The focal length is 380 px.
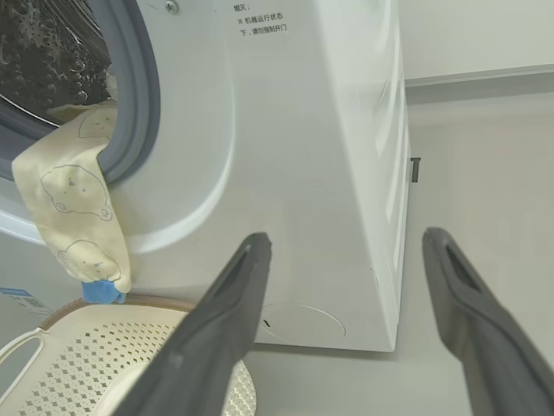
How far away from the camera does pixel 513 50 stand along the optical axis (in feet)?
2.62

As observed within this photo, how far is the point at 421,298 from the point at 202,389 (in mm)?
554

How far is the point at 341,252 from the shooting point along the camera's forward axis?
0.37m

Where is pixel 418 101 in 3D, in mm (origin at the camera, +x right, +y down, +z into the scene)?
(380, -290, 1003)

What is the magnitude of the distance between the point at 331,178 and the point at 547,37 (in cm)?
78.9

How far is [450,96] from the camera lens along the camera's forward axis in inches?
38.50

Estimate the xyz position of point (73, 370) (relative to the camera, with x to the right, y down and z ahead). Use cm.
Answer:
(-28.2, 22.8, 58.2)

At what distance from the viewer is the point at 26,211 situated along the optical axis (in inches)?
19.99

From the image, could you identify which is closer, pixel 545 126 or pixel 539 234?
pixel 539 234

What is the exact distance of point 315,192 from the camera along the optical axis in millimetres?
324

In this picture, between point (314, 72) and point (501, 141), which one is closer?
point (314, 72)

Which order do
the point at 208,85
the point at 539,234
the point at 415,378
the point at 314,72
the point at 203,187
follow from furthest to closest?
the point at 539,234 → the point at 415,378 → the point at 203,187 → the point at 208,85 → the point at 314,72

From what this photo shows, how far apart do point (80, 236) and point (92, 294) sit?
0.09m

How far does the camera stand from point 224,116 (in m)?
0.32

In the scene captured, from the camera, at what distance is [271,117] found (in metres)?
0.29

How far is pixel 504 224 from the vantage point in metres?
0.61

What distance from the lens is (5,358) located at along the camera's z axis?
1.709ft

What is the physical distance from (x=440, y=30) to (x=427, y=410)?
0.78 metres

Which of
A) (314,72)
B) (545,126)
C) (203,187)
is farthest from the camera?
(545,126)

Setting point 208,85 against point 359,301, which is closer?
point 208,85

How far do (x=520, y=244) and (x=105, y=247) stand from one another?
1.964ft

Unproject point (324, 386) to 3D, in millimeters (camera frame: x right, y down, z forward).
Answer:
(64, 246, 516)

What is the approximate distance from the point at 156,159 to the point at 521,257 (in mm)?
541
